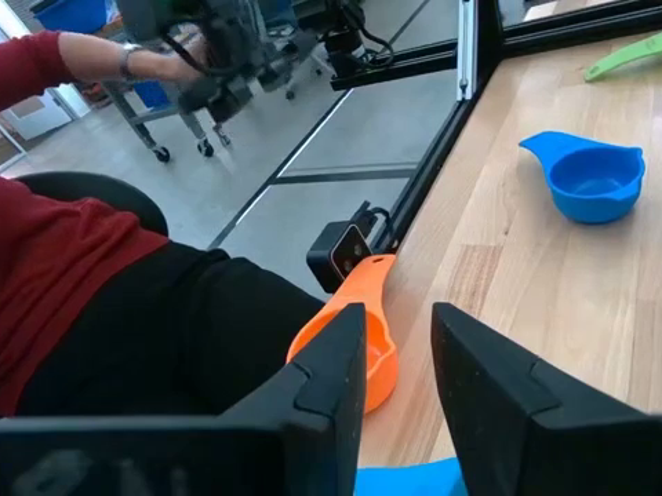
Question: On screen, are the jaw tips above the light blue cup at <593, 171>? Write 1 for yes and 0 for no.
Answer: 0

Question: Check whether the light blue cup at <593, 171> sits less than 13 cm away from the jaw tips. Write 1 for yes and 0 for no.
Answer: 0

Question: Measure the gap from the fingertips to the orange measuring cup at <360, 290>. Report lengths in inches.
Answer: 8.5 in

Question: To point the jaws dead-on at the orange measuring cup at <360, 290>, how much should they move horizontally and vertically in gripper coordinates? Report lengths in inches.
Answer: left by 0.5 in, down by 3.5 in

